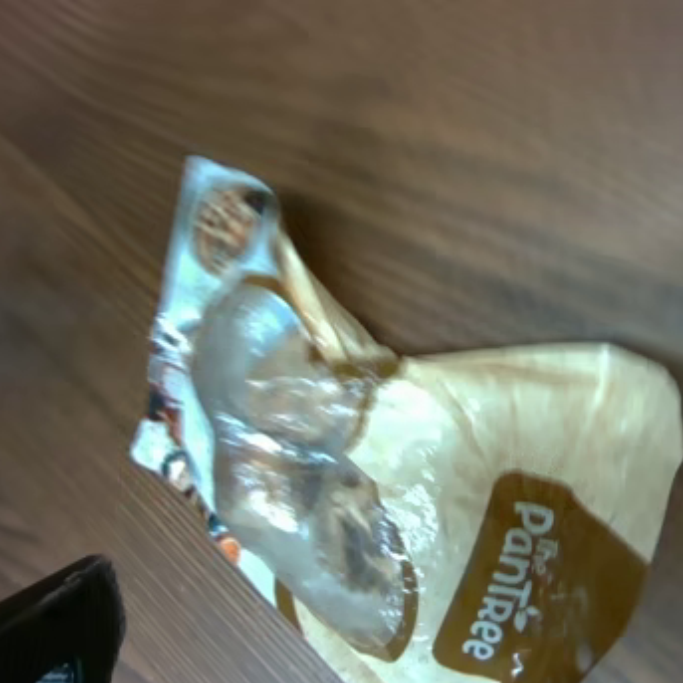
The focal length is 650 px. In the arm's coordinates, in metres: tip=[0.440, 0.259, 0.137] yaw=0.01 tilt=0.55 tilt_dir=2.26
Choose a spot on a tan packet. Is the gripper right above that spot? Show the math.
Tan packet: at (429, 490)
Where the gripper would land: (558, 471)
Offset right in the picture ~ -0.039 m
Offset up in the picture ~ -0.008 m
Picture right, in the arm's axes = (cos(yaw), sin(yaw)) = (cos(0.01), sin(0.01)) = (1.000, 0.010)
Picture up, in the arm's axes = (-sin(yaw), cos(yaw)) = (-0.010, 1.000)
Move = offset right * picture right + offset up * picture up = -0.039 * (1.000, 0.010) + (-0.008) * (-0.010, 1.000) = (-0.039, -0.008) m
New position = tip + move = (0.440, 0.259) + (-0.039, -0.008) = (0.401, 0.251) m
Length of the move = sqrt((-0.039)**2 + (-0.008)**2) = 0.040 m
Lined up (within 0.02 m)? 0.040 >= 0.02, so no
